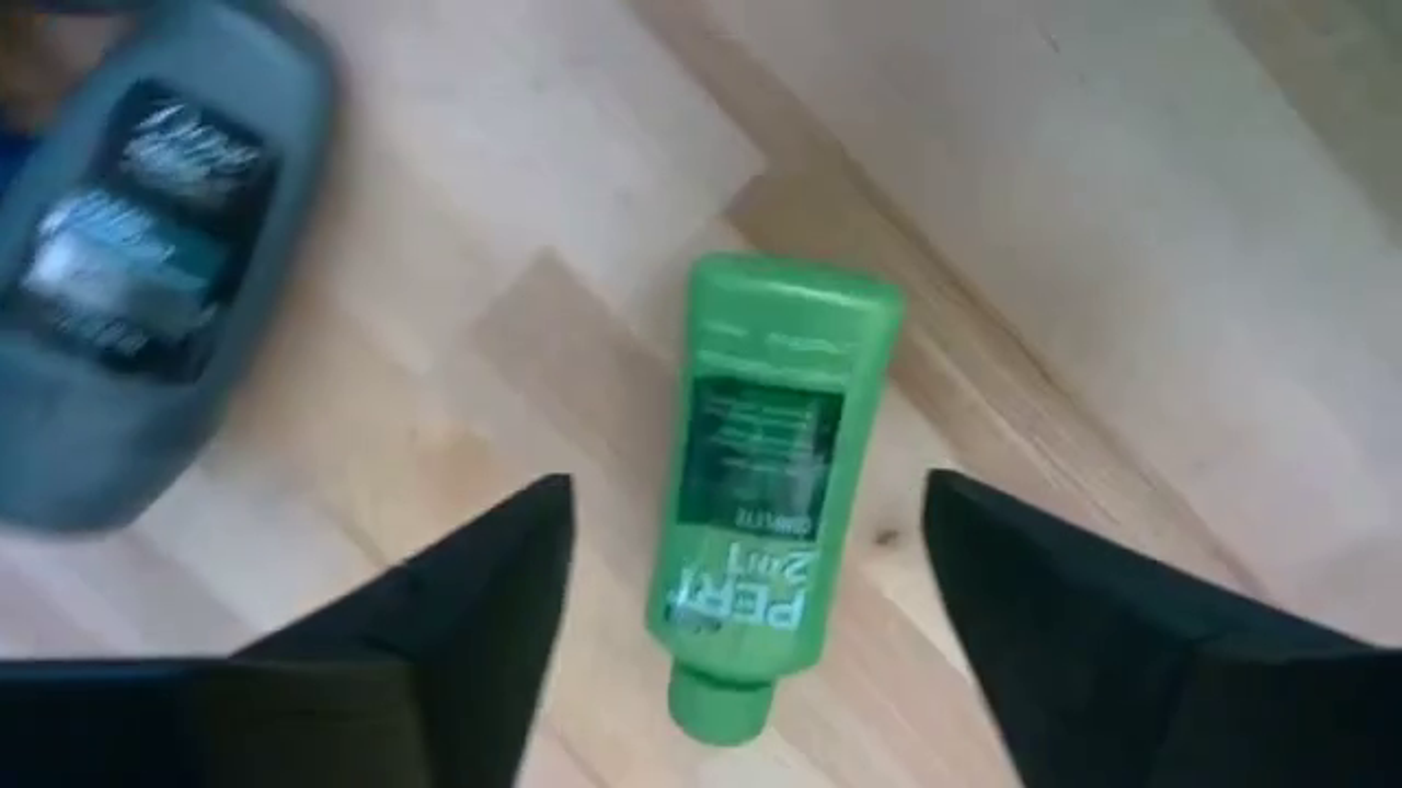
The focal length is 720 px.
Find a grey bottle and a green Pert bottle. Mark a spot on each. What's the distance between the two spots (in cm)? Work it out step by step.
Grey bottle: pixel (143, 261), depth ≈ 12.6 cm
Green Pert bottle: pixel (754, 473), depth ≈ 11.2 cm
Offset in the image plane ≈ 11.3 cm
Depth offset = 12.6 − 11.2 = 1.4 cm
Straight-line distance = √(offset in the image plane² + depth offset²) = √(11.3² + 1.4²) = 11.4 cm
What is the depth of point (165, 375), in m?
0.13
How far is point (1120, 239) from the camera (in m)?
0.13
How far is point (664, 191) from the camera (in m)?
0.14
